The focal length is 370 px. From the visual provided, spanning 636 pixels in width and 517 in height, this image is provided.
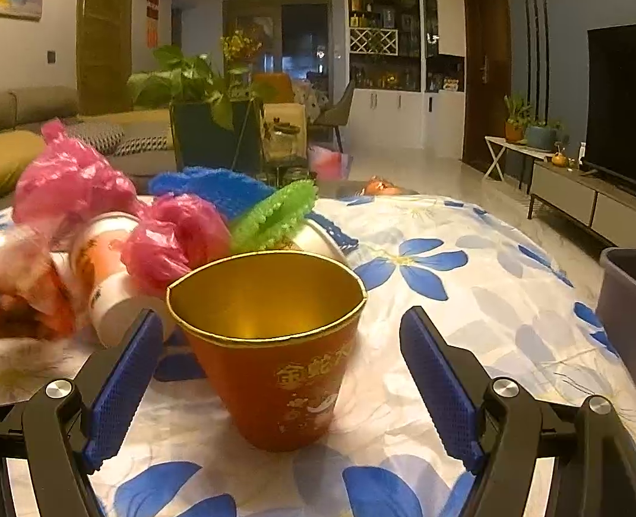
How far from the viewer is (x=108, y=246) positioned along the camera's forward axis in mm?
200

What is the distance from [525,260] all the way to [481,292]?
3.97 inches

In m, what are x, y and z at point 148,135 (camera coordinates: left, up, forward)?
(1.002, 0.724, 1.926)

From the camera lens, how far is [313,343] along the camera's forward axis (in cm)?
12.3

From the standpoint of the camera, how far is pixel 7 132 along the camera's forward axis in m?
1.236

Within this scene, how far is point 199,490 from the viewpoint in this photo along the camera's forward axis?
135 millimetres

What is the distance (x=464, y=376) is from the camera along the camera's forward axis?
0.084 m

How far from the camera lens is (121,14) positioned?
2.571 m

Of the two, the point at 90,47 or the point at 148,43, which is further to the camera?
the point at 148,43

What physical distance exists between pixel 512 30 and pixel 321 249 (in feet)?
11.794

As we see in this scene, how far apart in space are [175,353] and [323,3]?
5228 mm

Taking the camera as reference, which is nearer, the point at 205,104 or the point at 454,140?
the point at 205,104

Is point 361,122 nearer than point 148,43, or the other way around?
point 148,43

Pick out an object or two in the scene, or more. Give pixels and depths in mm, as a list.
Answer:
- potted plant (187, 89): 550 mm

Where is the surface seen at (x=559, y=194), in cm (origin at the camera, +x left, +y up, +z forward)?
(-141.2, 32.5, 178.1)

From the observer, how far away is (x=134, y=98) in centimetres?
54.2

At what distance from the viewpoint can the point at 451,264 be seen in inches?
10.91

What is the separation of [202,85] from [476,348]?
573mm
